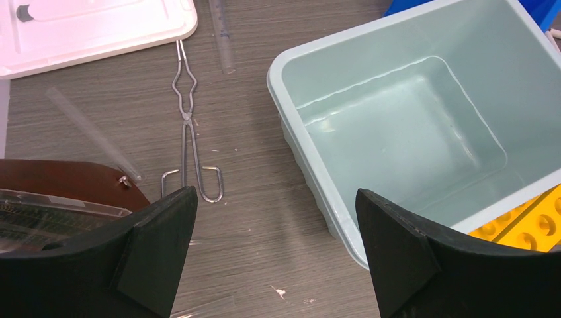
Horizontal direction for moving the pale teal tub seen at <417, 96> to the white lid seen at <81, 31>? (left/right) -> left
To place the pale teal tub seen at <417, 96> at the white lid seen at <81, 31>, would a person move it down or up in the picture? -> up
